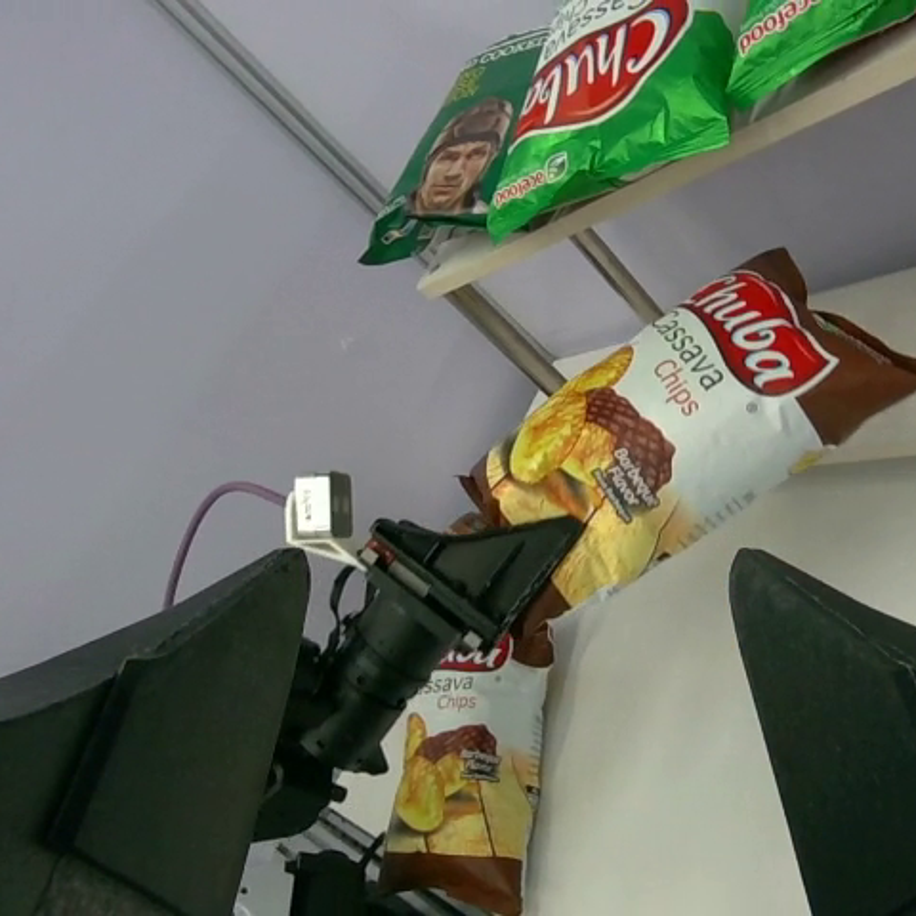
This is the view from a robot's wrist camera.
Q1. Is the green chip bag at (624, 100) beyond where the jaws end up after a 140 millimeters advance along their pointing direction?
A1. yes

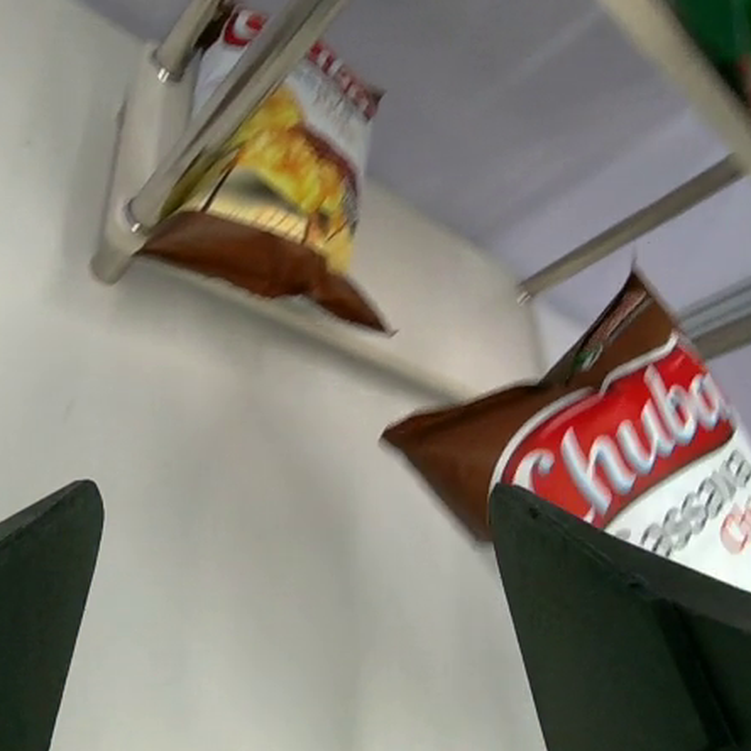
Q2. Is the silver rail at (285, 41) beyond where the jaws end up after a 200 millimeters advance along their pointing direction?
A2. yes

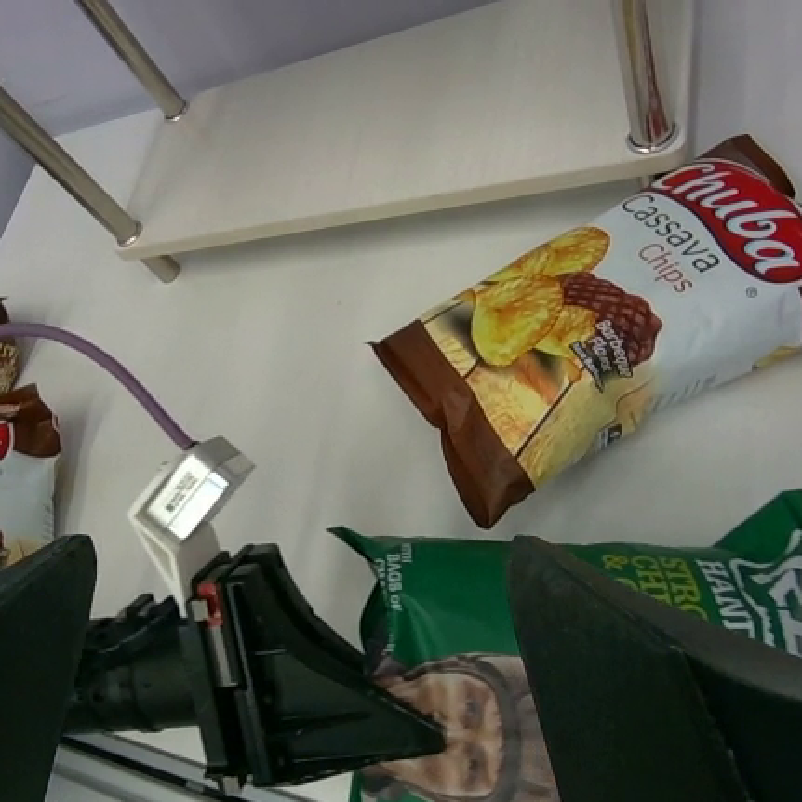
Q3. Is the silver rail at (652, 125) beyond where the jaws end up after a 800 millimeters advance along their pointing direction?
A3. no

